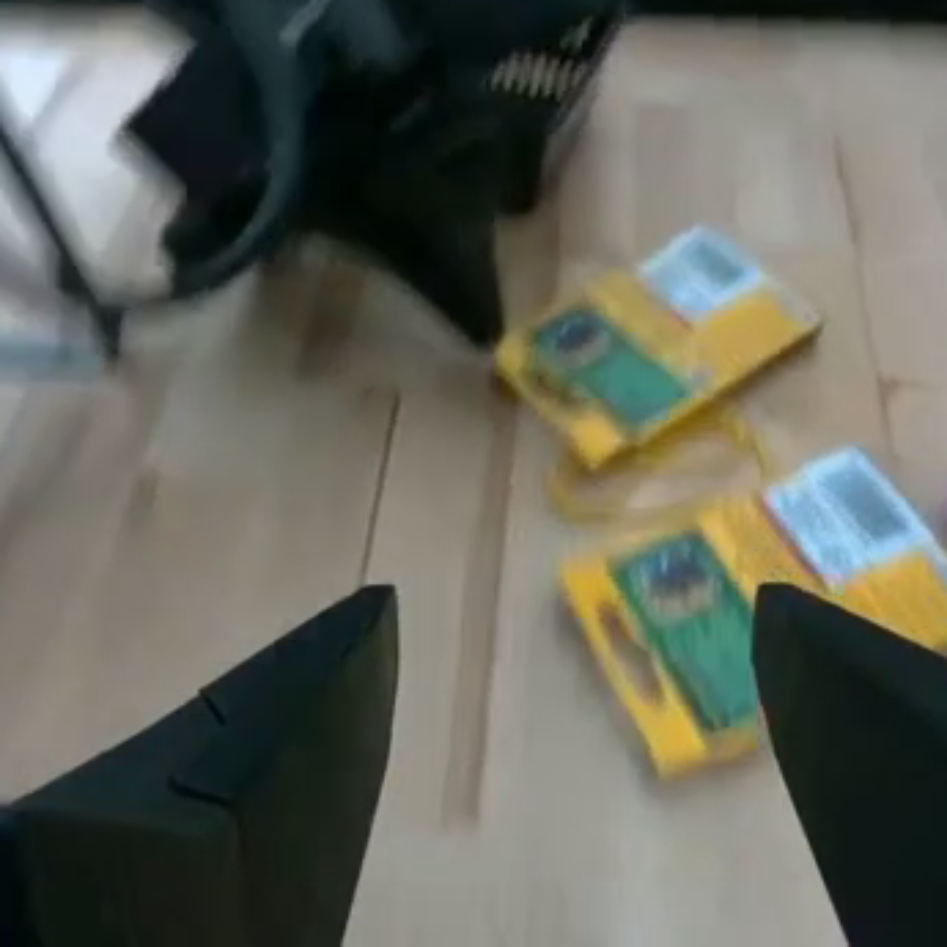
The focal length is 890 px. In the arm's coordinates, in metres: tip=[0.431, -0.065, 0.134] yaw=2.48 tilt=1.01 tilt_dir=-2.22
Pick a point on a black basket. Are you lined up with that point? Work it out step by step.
Black basket: pixel (544, 78)
Spot straight below the gripper: (554, 890)
Offset right in the picture ≈ 0.008 m
Offset up in the picture ≈ 0.313 m
Picture right, in the arm's axes = (cos(yaw), sin(yaw)) = (cos(2.48), sin(2.48)) = (-0.789, 0.614)
Picture up, in the arm's axes = (-sin(yaw), cos(yaw)) = (-0.614, -0.789)
Move = offset right × picture right + offset up × picture up = 0.008 × (-0.789, 0.614) + 0.313 × (-0.614, -0.789) = (-0.198, -0.242) m
Target = tip + move = (0.431, -0.065) + (-0.198, -0.242) = (0.233, -0.307) m
Length of the move = √((-0.198)² + (-0.242)²) = 0.313 m
Lined up (within 0.02 m)? 0.313 ≥ 0.02, so no
